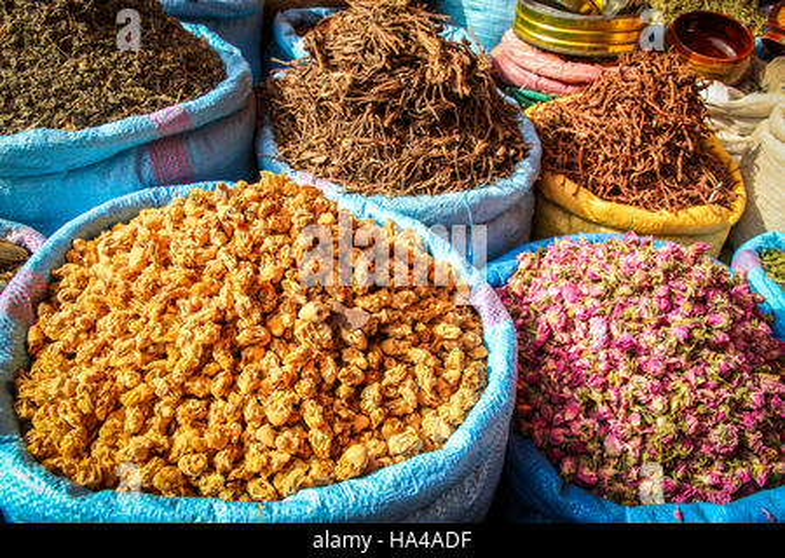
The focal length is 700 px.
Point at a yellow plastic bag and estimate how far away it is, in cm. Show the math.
Position in the image: (623, 218)
Edge pixels: (536, 206), (740, 217)
Size in pixels = sqrt((740 - 536)**2 + (217 - 206)**2) = 204 px
Physical size ~ 35.7 cm
Distance from the camera = focal length * physical size / size in pixels = 700 * 35.7 / 204 = 122.5 cm
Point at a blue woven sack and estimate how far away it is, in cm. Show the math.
Position in the image: (428, 208)
Edge pixels: (271, 54), (529, 232)
Size in pixels = sqrt((529 - 271)**2 + (232 - 54)**2) = 313 px
Physical size ~ 50.4 cm
Distance from the camera = focal length * physical size / size in pixels = 700 * 50.4 / 313 = 112.7 cm
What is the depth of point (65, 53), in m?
1.012
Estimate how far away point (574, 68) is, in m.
1.480
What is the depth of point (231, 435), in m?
0.754
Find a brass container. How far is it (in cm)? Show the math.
Position in the image: (712, 46)
Edge pixels: (672, 23), (749, 65)
Size in pixels = sqrt((749 - 672)**2 + (65 - 23)**2) = 88 px
Physical size ~ 21.0 cm
Distance from the camera = focal length * physical size / size in pixels = 700 * 21.0 / 88 = 167.0 cm
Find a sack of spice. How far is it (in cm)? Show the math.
Position in the image: (635, 159)
Edge pixels: (538, 131), (744, 189)
Size in pixels = sqrt((744 - 538)**2 + (189 - 131)**2) = 214 px
Physical size ~ 38.0 cm
Distance from the camera = focal length * physical size / size in pixels = 700 * 38.0 / 214 = 124.3 cm
